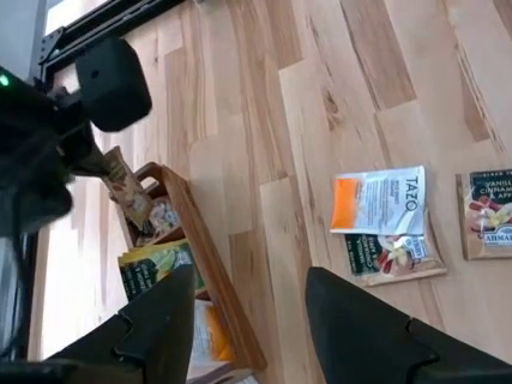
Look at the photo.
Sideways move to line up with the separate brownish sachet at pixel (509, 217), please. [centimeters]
22.2 to the right

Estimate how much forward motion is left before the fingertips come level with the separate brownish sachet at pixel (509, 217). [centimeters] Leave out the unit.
19.8

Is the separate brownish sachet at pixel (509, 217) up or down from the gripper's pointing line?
down

